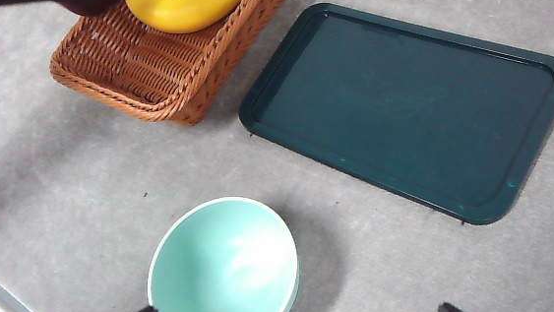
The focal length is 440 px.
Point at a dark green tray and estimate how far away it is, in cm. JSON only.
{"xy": [408, 109], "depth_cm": 39.7}
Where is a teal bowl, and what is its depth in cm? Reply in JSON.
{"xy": [222, 274], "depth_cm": 39.0}
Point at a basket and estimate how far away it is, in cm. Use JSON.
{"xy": [161, 61], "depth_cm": 50.3}
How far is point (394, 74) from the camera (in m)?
0.416
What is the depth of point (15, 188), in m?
0.502
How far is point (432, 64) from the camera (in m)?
0.408
